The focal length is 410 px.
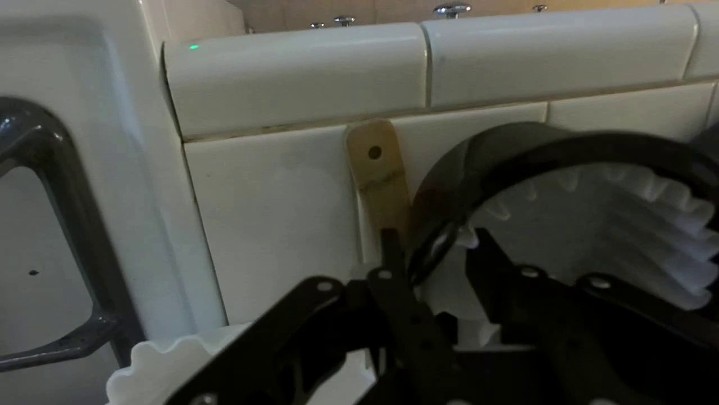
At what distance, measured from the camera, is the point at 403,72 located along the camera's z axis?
20.3 cm

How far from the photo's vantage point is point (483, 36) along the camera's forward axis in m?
0.206

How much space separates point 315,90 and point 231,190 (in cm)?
6.6

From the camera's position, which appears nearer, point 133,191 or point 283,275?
point 133,191

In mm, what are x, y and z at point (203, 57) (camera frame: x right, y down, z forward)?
(-71, -66, 183)

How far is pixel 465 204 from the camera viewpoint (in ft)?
0.483

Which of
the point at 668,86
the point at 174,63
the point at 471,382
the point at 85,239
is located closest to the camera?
the point at 471,382

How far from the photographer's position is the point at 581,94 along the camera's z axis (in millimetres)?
229

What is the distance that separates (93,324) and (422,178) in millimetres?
189

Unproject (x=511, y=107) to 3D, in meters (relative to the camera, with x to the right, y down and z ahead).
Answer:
(0.081, -0.053, 0.223)

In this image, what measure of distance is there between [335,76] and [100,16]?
99 mm

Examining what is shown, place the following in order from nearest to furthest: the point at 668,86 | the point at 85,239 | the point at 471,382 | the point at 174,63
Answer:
1. the point at 471,382
2. the point at 174,63
3. the point at 85,239
4. the point at 668,86

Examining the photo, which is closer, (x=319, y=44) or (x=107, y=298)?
(x=319, y=44)

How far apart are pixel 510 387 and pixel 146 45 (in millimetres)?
184

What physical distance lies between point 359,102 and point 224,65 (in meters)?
0.065

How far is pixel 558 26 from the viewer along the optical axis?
0.214 metres

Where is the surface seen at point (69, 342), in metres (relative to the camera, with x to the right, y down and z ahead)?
(-0.145, 0.068, 0.204)

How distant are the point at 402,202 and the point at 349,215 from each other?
1.19 inches

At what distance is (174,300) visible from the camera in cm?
22.9

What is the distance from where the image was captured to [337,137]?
8.22 inches

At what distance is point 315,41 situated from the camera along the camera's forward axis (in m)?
0.194

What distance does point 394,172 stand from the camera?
21.3 centimetres
